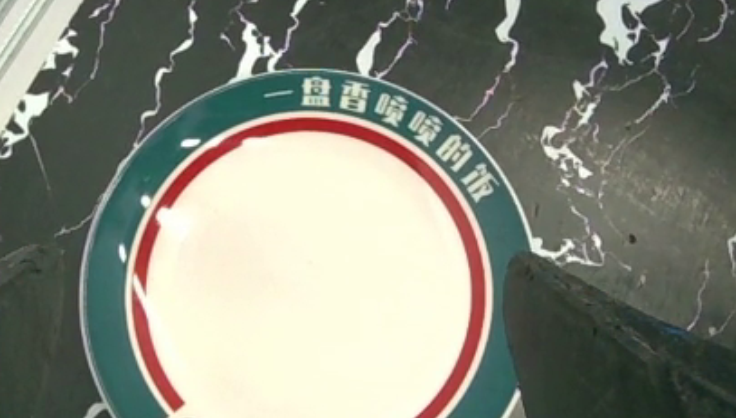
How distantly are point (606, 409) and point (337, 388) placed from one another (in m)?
0.249

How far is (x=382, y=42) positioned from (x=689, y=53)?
15.5 cm

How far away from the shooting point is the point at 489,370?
1.130 ft

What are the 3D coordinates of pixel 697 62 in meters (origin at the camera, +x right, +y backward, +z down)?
(0.164, -0.406, -0.074)

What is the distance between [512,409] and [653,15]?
0.697 ft

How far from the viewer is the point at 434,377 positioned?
34.8 centimetres

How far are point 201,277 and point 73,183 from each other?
0.268ft

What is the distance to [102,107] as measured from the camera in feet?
1.246

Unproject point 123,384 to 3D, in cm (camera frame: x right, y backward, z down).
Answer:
(-10.5, -32.8, 7.5)

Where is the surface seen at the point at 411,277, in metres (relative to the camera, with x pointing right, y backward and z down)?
(0.019, -0.361, 0.031)

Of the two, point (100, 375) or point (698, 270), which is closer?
point (100, 375)

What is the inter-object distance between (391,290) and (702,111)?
18.0 centimetres

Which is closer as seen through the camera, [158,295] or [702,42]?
[158,295]

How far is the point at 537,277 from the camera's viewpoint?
0.134 metres

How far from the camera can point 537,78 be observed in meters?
0.398

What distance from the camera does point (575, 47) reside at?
404 mm

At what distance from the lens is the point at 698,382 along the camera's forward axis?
0.088 m

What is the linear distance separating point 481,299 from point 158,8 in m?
0.218

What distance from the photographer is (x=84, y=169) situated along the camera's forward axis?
1.218 ft

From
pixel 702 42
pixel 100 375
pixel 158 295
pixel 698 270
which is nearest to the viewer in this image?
pixel 100 375

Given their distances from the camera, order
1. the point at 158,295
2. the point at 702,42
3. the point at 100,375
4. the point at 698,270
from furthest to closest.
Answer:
the point at 702,42 > the point at 698,270 > the point at 158,295 > the point at 100,375

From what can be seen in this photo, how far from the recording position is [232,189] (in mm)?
364

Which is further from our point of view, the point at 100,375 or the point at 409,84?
the point at 409,84
